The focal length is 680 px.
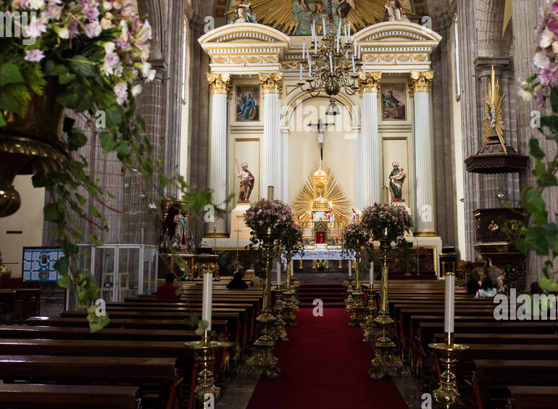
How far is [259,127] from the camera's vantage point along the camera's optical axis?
68.2ft

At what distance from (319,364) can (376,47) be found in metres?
14.4

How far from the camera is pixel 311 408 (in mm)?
5013

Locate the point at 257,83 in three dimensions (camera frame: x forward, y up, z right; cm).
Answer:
(2073, 374, -65)

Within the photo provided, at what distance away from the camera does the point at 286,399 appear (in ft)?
17.6

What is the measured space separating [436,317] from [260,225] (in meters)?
3.14

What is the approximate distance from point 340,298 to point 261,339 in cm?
831

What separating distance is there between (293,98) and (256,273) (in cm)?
1052

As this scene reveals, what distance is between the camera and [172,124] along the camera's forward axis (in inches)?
628

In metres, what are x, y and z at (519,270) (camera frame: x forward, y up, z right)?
(10.88, -1.07, 3.89)

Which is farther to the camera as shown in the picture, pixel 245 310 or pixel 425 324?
pixel 245 310

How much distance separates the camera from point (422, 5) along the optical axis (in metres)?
20.4

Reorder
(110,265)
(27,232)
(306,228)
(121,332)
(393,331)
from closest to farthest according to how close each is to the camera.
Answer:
(121,332), (393,331), (110,265), (27,232), (306,228)

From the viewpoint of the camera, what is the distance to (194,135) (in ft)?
66.6

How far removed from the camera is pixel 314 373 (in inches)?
254

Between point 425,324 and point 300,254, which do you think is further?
point 300,254

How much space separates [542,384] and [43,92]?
314 cm

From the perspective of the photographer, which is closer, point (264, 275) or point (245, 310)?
point (245, 310)

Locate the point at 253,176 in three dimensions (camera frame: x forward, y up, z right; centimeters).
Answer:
(2035, 85, -74)

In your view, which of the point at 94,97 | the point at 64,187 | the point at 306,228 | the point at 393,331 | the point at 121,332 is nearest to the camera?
the point at 94,97

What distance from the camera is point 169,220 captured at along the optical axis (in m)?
15.8

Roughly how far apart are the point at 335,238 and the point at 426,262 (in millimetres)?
2530

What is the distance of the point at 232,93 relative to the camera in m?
20.8
